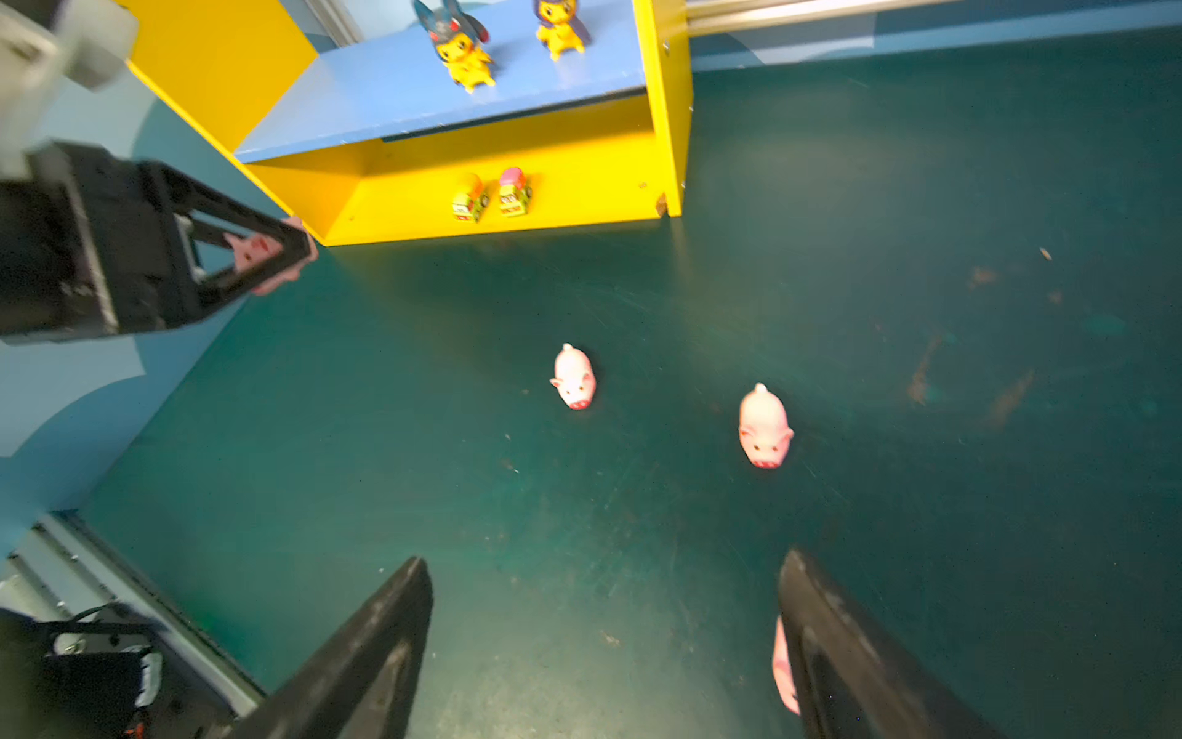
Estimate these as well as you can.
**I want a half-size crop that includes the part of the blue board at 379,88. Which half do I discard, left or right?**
right

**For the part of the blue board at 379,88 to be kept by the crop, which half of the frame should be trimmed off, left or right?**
right

